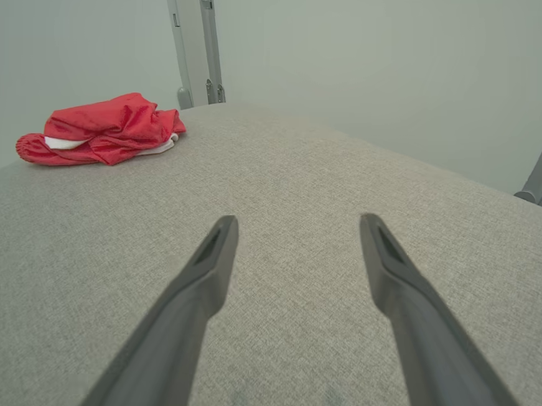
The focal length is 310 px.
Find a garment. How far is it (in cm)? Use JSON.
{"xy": [101, 130], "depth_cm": 35.0}
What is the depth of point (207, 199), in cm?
30.0
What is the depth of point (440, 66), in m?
0.580
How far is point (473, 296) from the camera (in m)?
0.206
